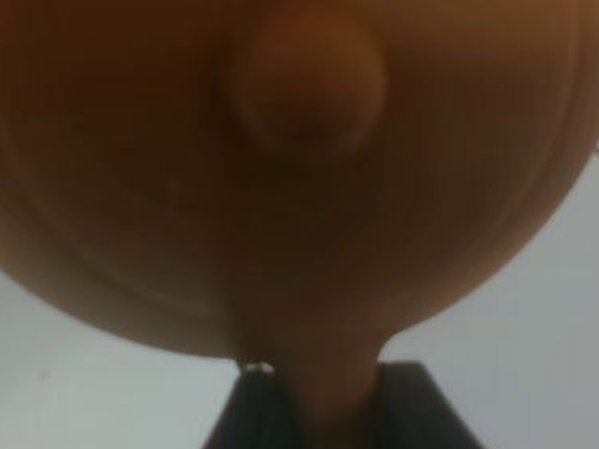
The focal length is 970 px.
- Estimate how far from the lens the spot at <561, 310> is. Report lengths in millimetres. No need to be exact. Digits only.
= 520
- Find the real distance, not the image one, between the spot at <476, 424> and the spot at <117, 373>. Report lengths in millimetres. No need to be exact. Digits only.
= 235
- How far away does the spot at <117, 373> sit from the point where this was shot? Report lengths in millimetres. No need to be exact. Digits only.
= 453
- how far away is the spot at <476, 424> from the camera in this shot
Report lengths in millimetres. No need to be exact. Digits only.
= 585
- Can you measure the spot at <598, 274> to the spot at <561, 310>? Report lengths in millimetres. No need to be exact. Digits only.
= 32
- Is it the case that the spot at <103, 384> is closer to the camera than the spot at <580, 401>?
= yes
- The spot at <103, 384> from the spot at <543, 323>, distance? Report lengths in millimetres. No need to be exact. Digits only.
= 235
